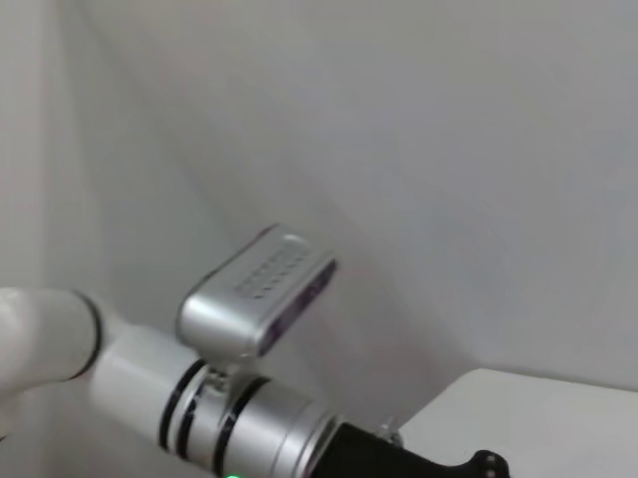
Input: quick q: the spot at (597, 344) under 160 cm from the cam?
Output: Yes
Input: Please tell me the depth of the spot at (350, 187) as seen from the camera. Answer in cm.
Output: The depth is 88.1 cm.
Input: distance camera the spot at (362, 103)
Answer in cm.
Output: Roughly 74.9 cm from the viewpoint.
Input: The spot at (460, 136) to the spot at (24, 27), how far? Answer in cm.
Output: Straight line: 89.1 cm.
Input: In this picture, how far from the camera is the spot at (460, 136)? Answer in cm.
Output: Roughly 64.4 cm from the viewpoint.
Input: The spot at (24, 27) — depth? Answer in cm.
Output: I'd say 112.1 cm.
